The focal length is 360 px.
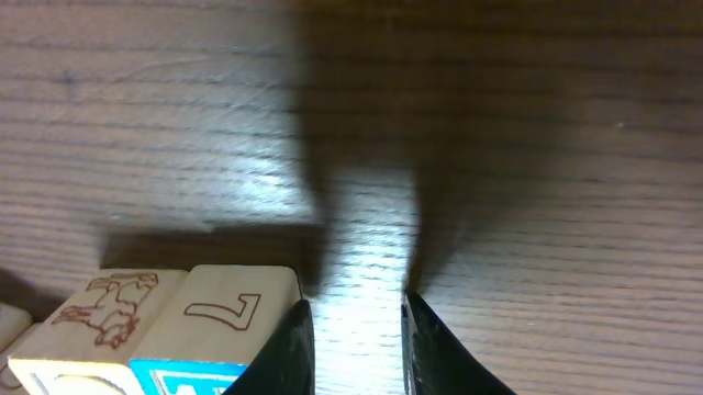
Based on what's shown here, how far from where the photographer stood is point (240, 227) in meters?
0.093

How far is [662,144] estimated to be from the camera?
0.242ft

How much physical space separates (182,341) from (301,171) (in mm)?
46

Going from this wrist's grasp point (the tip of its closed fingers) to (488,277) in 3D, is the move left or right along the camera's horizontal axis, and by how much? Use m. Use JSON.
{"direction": "right", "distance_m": 0.037}

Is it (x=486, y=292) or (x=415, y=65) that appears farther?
(x=486, y=292)

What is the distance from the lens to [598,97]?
70mm

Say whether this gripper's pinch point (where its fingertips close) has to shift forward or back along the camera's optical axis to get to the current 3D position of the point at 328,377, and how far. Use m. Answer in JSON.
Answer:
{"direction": "forward", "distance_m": 0.025}

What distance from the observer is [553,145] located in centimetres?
7.5

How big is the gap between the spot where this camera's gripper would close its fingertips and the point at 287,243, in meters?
0.028

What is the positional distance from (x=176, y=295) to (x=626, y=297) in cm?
11.8

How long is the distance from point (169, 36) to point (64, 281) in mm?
86

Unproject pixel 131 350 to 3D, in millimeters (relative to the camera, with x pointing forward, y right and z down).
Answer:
(79, -49, 35)

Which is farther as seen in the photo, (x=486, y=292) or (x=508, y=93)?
(x=486, y=292)

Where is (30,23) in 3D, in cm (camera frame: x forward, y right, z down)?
(7.2, -6.5, -3.5)

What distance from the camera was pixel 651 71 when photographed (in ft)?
0.220

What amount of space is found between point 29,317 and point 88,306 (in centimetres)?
4.7

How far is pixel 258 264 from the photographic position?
0.323 feet

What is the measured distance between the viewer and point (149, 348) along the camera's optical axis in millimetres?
78

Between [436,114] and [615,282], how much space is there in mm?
67

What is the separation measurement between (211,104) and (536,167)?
2.86 inches

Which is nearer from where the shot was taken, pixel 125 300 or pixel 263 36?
pixel 263 36

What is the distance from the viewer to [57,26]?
0.072 m

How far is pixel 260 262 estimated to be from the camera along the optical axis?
3.85 inches

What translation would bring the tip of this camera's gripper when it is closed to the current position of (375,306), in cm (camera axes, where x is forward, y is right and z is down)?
(0.7, 0.8, -0.3)

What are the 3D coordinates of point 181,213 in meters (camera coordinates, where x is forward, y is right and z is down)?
(0.092, -0.043, 0.005)
